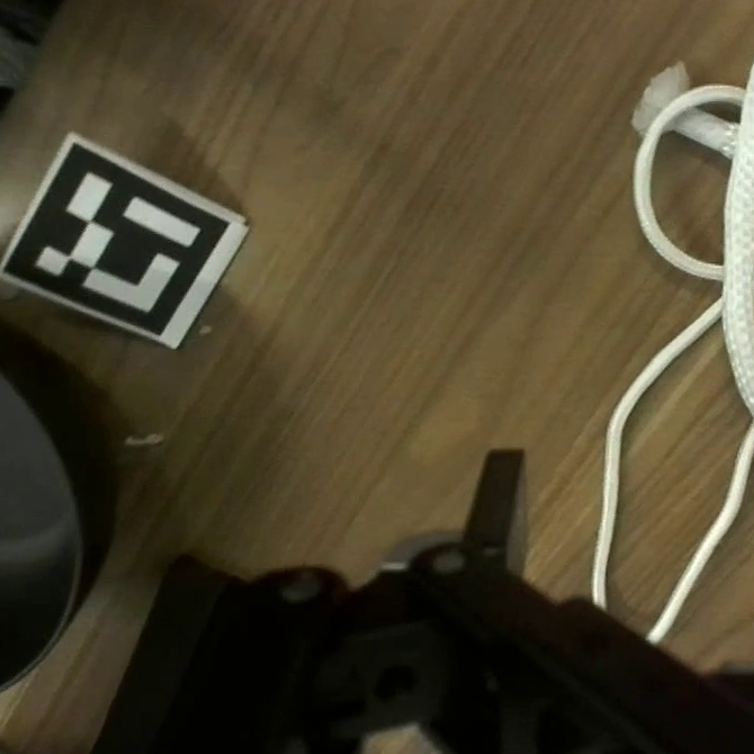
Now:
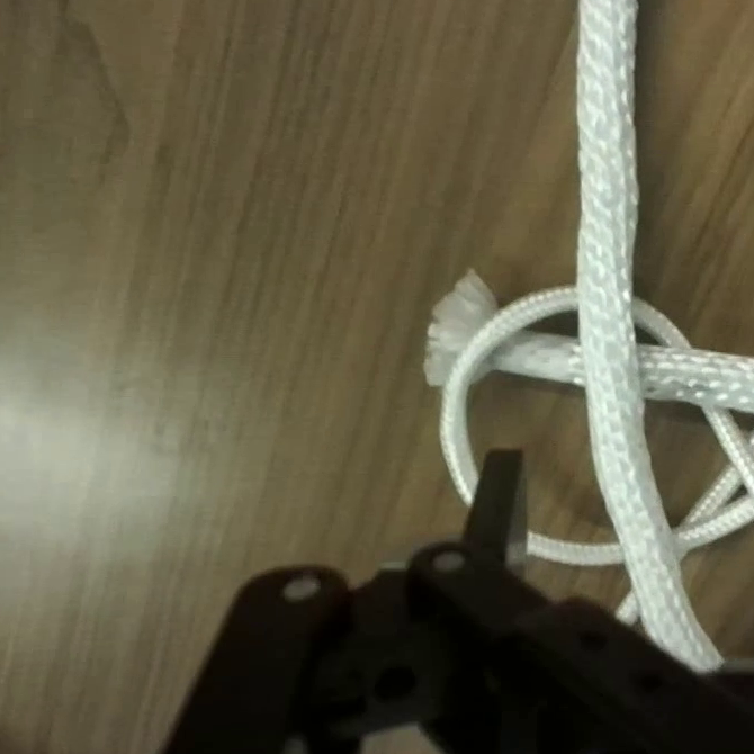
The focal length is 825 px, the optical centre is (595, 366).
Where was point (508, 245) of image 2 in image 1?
[703, 54]
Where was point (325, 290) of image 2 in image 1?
[579, 52]
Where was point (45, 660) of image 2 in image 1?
[302, 264]
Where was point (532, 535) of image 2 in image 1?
[659, 252]
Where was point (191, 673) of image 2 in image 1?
[400, 298]
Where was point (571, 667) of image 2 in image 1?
on the gripper
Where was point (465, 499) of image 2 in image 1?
[628, 213]
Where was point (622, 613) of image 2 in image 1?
[701, 321]
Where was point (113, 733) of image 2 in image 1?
[330, 330]
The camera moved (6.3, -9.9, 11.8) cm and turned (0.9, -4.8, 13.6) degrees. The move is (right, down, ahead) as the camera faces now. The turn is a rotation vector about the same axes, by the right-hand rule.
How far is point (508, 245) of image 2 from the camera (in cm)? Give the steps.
Same point in image 1: (703, 54)
Lens distortion: small
Without the rotation = (703, 54) rotated by (-0.9, 4.8, -13.6) degrees = (697, 41)
Disparity in y = 41 - 245 = -204 px
Pixels from centre = 41 - 366 = -325 px
Depth = (focal length * move down - pixels from centre * move ahead) / disparity = (825 * (-9.9) - (-325) * 11.8) / (-204) = (-8167.5 - (-3835)) / (-204) = -4332.5 / (-204) = 21.2 cm
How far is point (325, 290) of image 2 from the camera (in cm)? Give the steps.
Same point in image 1: (579, 52)
Lens distortion: small
Without the rotation = (579, 52) rotated by (-0.9, 4.8, -13.6) degrees = (576, 72)
Disparity in x = 576 - 325 = 251 px
Pixels from centre = 576 - 595 = -19 px
Depth = (focal length * move right - pixels from centre * move ahead) / disparity = (825 * 6.3 - (-19) * 11.8) / 251 = (5197.5 - (-224.2)) / 251 = 5421.7 / 251 = 21.6 cm
